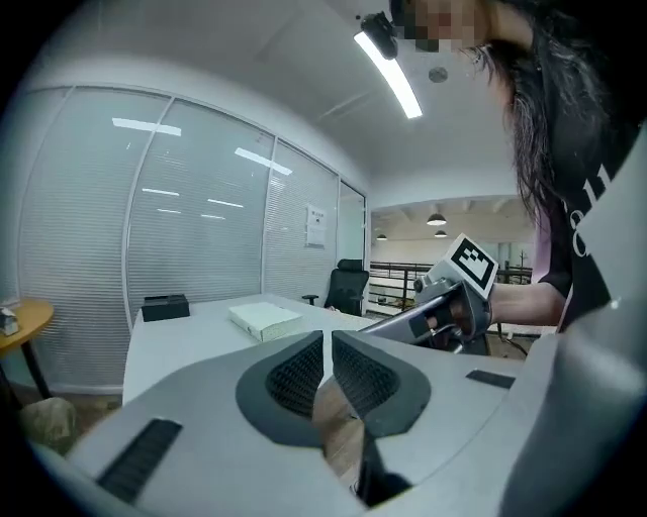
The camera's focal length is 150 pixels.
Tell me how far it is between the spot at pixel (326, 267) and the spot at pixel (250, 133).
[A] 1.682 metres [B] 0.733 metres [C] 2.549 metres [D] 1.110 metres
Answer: [A] 1.682 metres
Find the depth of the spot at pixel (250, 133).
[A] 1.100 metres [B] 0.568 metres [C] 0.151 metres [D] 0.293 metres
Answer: [A] 1.100 metres
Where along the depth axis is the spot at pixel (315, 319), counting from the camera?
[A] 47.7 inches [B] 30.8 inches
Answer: [B] 30.8 inches
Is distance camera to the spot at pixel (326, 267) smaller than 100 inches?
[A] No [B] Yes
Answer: [B] Yes
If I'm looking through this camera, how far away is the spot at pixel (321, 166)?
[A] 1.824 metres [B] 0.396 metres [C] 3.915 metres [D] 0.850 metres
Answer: [A] 1.824 metres
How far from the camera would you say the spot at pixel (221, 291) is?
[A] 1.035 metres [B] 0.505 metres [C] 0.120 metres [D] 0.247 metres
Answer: [A] 1.035 metres
